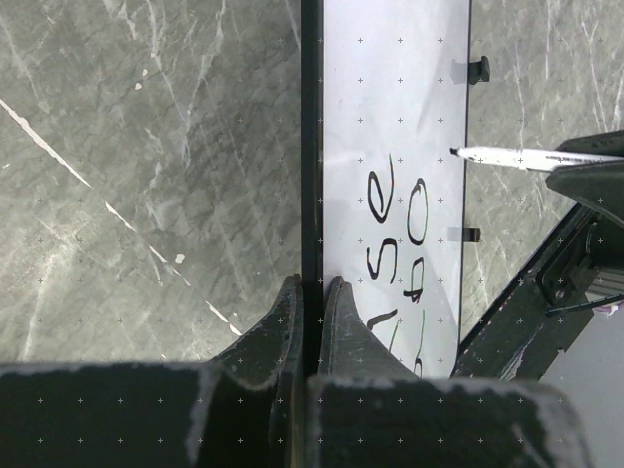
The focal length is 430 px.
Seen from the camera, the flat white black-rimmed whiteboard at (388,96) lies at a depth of 183mm.
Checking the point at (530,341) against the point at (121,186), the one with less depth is the point at (121,186).
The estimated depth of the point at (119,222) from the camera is 304mm.
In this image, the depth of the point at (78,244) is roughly 296mm.
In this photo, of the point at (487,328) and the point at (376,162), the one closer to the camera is the point at (376,162).
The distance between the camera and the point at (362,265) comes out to 169mm.
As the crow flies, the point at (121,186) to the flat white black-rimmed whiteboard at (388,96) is 203mm.
